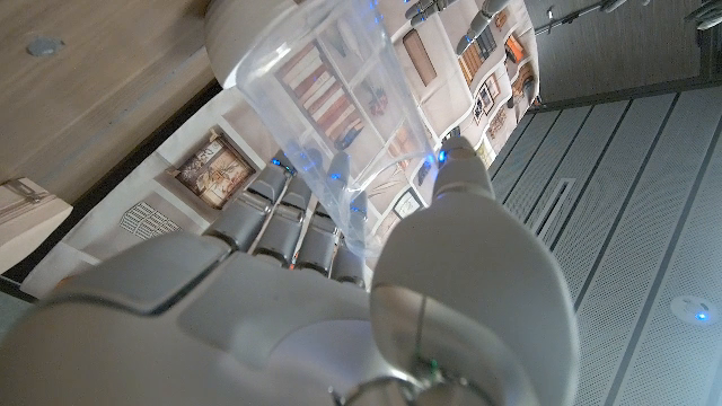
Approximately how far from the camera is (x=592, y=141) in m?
1.697

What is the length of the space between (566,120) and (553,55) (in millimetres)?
463

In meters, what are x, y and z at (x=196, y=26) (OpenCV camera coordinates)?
(-0.198, -0.210, 0.311)

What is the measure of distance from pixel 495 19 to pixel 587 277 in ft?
3.894

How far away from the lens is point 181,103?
525mm

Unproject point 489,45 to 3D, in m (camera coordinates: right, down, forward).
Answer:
(0.514, -0.584, 0.968)

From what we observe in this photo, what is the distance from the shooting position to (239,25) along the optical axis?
0.895 feet

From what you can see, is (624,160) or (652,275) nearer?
(652,275)

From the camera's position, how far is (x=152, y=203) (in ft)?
1.807

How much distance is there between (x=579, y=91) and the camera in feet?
6.270

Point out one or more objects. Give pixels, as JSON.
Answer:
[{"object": "cup", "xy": [337, 124]}]

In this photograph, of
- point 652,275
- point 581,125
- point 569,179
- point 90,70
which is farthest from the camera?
point 581,125

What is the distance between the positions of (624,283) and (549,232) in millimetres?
401

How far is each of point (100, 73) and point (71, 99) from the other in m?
0.034

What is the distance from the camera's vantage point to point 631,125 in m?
1.602

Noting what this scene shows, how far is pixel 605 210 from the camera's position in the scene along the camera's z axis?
54.16 inches

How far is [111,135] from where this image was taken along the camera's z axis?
0.376 metres

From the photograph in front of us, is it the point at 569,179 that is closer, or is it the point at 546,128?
the point at 569,179
